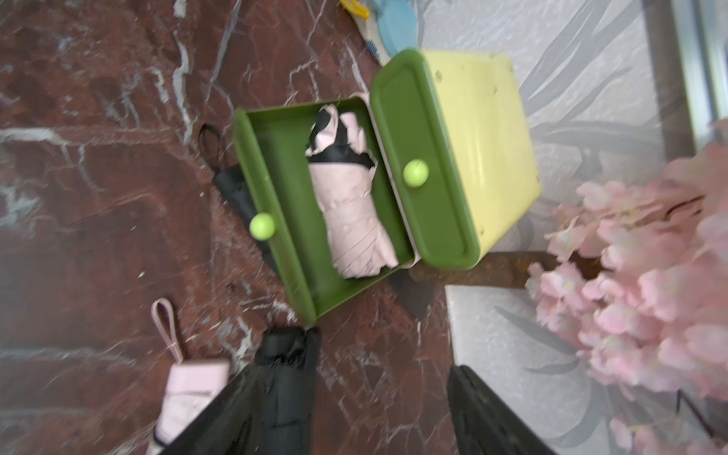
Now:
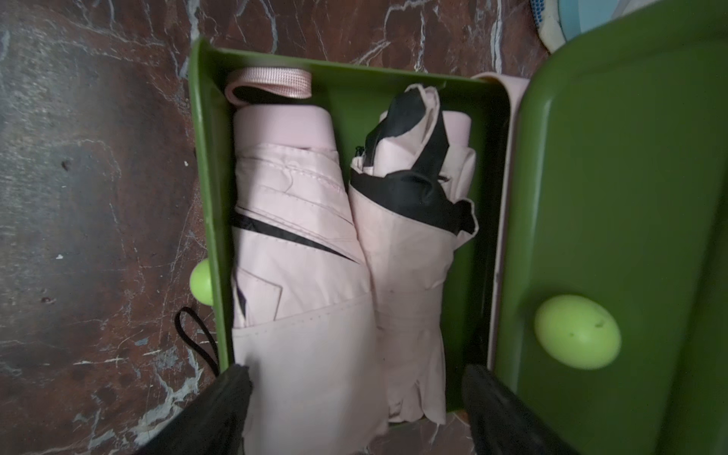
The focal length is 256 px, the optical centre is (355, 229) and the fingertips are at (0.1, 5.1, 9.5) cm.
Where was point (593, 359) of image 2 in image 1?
[422, 178]
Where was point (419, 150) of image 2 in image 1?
[337, 131]
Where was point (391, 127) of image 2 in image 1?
[318, 128]
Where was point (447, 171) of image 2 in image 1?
[351, 140]
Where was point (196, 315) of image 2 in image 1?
[235, 291]
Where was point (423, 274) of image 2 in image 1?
[358, 189]
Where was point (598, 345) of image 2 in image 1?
[420, 171]
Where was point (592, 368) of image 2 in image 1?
[422, 182]
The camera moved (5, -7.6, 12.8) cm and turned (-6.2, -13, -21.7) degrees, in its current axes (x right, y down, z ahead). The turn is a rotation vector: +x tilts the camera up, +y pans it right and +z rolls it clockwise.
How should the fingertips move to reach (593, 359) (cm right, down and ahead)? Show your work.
Same point in image 1: (422, 178)
Lens distortion: small, but non-square pixels can throw off triangulation
Estimated depth ≈ 8.7 cm
Right of the camera ≈ 8.2 cm
Down from the camera ≈ 4.1 cm
From the fingertips = (right, down, depth) - fingertips = (8.2, 4.1, 8.7) - (0.1, 5.1, 9.5) = (8.1, -1.0, -0.8) cm
Between the fingers? no
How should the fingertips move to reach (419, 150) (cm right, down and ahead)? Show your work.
Same point in image 1: (337, 131)
Lens distortion: small, but non-square pixels can throw off triangulation
Estimated depth ≈ 12.2 cm
Right of the camera ≈ 3.1 cm
Down from the camera ≈ -3.5 cm
From the fingertips = (right, down, depth) - fingertips = (3.1, -3.5, 12.2) - (0.1, 5.1, 9.5) = (3.0, -8.6, 2.7) cm
Between the fingers? no
